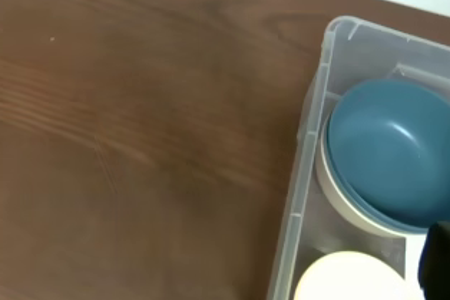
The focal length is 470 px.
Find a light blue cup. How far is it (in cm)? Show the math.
Location: (404, 157)
Edges: (403, 82), (403, 234)
Size in the image = 234 - 82 = 152 px
Real size ≈ 15.7 cm
Distance = focal length * real size / size in the image = 470 * 15.7 / 152 = 48.5 cm
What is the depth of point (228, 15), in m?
0.667
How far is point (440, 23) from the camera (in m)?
0.702
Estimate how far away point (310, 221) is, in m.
0.523
